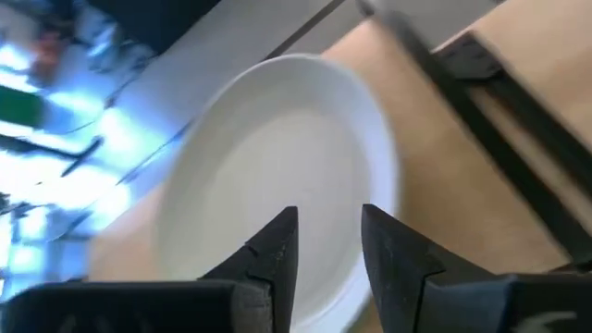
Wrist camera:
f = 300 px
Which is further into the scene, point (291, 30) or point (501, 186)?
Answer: Point (291, 30).
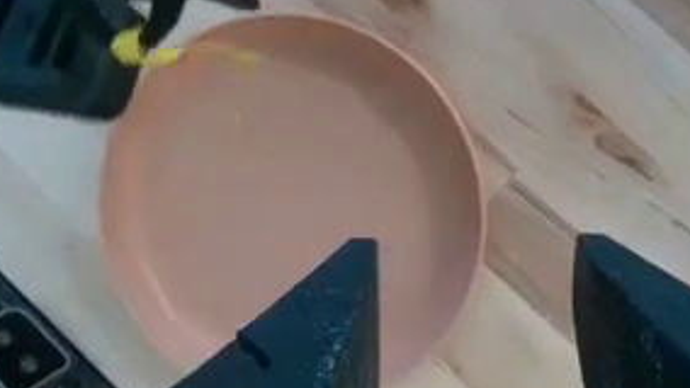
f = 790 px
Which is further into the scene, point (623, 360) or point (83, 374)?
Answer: Point (83, 374).
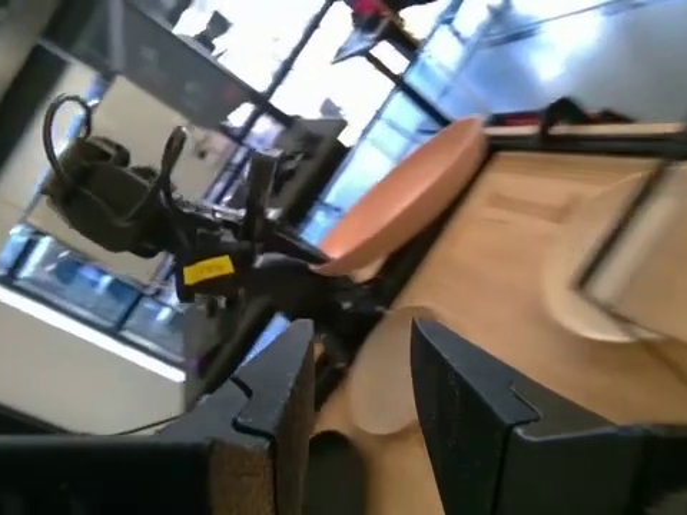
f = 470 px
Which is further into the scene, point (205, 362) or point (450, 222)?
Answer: Point (205, 362).
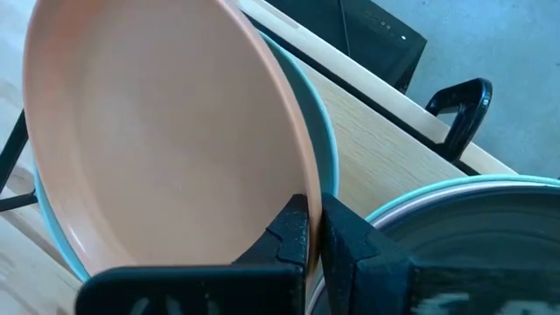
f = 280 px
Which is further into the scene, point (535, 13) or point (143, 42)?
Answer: Point (535, 13).
